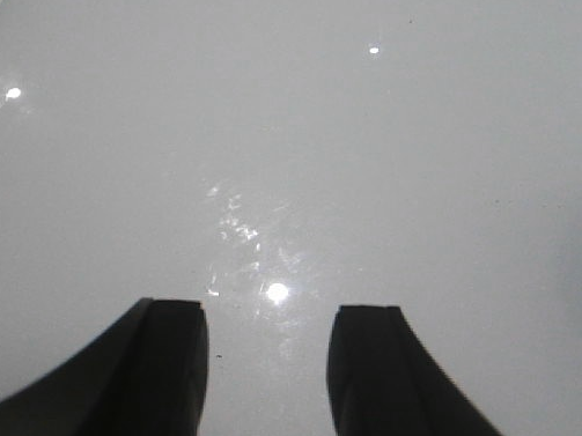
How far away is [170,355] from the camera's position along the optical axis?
0.097 m

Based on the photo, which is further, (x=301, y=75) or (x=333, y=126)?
(x=301, y=75)

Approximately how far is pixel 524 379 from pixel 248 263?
0.642 ft

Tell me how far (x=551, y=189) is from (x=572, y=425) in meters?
0.178

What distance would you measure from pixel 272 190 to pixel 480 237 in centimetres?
16.2

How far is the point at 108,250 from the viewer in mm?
435

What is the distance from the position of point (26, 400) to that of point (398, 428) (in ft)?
0.171

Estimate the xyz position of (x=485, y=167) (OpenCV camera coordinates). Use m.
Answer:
(0.154, -0.040, 0.457)

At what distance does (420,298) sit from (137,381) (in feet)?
1.056

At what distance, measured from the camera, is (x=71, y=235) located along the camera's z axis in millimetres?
447

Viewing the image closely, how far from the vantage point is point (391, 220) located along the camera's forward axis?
0.433 meters

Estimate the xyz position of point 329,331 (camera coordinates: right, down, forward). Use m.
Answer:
(0.025, 0.076, 0.381)

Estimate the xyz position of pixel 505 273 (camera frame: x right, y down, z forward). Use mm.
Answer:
(147, 38, 398)

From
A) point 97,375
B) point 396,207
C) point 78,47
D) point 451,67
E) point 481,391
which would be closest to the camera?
point 97,375

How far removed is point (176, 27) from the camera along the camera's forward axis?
61.1 centimetres

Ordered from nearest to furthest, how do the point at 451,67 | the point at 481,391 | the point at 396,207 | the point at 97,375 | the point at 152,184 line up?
the point at 97,375, the point at 481,391, the point at 396,207, the point at 152,184, the point at 451,67

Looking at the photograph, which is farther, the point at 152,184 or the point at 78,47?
the point at 78,47

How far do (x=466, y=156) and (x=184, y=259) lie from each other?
240mm

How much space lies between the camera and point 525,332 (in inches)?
14.61

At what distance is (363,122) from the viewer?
499 millimetres

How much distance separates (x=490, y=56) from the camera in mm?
538

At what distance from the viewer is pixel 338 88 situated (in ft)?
1.735

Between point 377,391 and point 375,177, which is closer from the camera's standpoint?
point 377,391
